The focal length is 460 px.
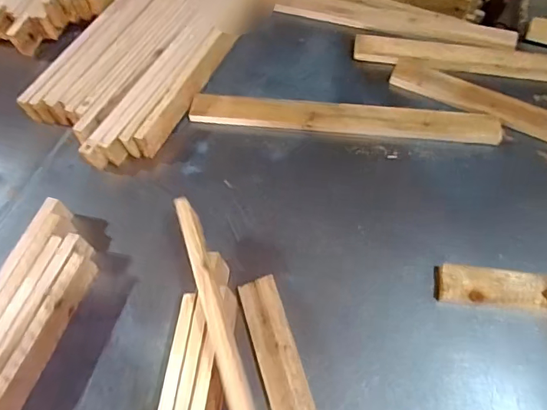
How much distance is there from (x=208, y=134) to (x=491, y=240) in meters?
0.471

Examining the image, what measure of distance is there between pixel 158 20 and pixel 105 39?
0.326 feet

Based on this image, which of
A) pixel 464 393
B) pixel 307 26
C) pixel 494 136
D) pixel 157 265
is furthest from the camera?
pixel 307 26

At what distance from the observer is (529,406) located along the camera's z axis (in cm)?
53.3

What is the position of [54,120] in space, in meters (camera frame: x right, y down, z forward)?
(-0.356, -0.138, 0.779)

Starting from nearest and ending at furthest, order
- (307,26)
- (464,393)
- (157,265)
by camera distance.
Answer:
(464,393), (157,265), (307,26)

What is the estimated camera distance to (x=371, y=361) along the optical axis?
566 millimetres

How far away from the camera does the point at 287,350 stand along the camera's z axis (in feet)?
1.849

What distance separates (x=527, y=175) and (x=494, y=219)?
4.14 inches

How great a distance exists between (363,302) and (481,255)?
19.2 cm

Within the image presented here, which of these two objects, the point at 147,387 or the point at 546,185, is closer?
the point at 147,387

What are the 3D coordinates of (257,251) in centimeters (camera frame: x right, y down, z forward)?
(-2.2, 6.7, 65.8)

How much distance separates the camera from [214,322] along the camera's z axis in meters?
0.498

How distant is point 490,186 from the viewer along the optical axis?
0.704 m

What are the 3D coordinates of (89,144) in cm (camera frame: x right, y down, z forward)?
(-27.4, -9.0, 70.9)

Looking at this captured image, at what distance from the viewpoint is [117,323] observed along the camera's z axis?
2.020 feet

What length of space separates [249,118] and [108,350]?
405mm

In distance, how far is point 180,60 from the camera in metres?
0.789

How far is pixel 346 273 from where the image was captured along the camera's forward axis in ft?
2.062

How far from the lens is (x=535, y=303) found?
0.584 meters

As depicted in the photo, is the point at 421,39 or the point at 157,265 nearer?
the point at 157,265

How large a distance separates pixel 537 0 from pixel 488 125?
20.09 inches

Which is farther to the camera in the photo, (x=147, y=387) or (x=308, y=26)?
(x=308, y=26)
